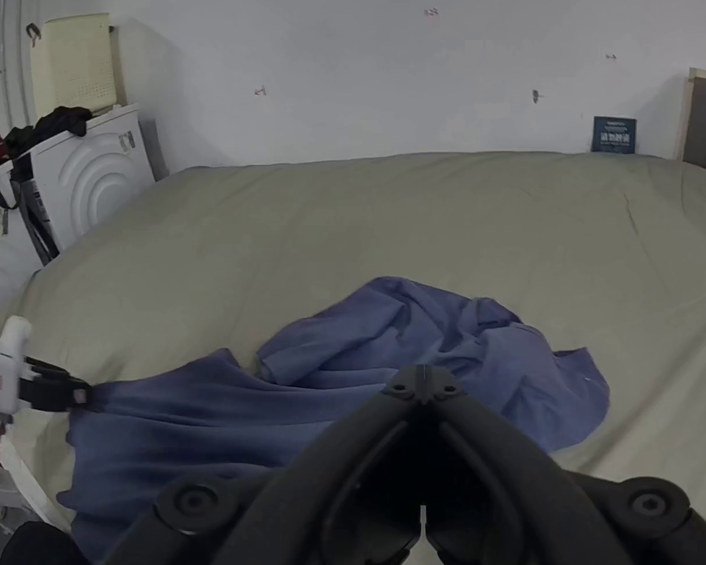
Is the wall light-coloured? Yes, it is.
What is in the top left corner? It is a cream perforated basket or bin.
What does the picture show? A robot gripper is holding one end of a crumpled blue cloth on a surface covered with a beige sheet, with white appliances at the left and a pale wall behind.
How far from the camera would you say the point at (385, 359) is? Around 35.2 cm
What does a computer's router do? Directs data between networks
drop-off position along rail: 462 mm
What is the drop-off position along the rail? 462 mm
